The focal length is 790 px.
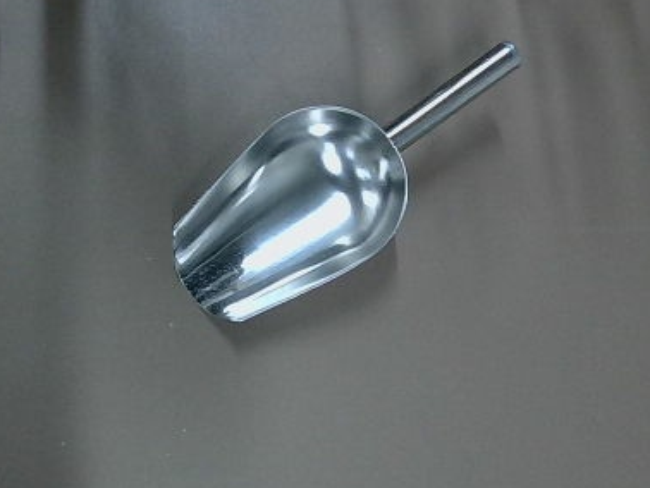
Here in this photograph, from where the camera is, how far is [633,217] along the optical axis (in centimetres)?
53.5

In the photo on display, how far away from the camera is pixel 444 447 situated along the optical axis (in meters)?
0.486

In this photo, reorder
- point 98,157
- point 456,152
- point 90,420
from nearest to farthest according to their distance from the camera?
point 90,420 < point 98,157 < point 456,152

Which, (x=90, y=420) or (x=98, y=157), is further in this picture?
(x=98, y=157)

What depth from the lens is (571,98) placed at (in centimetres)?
54.5

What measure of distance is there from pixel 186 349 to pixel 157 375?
2.3cm

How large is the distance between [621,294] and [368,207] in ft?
0.578

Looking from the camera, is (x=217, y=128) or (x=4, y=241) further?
(x=217, y=128)

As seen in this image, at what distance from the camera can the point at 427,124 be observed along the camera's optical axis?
482 millimetres

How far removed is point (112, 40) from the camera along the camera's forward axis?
50.3 centimetres

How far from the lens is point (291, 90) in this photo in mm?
516

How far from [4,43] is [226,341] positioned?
235 mm

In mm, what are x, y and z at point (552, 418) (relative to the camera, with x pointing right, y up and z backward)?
(139, -107, -501)

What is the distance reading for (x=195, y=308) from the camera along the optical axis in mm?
478

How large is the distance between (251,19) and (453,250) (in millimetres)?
198

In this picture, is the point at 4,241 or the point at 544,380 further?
the point at 544,380

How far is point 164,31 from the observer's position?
51.0 centimetres

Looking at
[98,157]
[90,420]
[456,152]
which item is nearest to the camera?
[90,420]

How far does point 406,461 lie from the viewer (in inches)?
18.94

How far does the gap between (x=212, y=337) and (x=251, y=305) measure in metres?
0.034

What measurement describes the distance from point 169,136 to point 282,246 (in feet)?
0.340

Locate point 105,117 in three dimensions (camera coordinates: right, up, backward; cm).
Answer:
(-13.8, 8.0, -49.2)

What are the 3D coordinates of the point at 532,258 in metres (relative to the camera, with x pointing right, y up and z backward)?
(0.131, -0.009, -0.519)
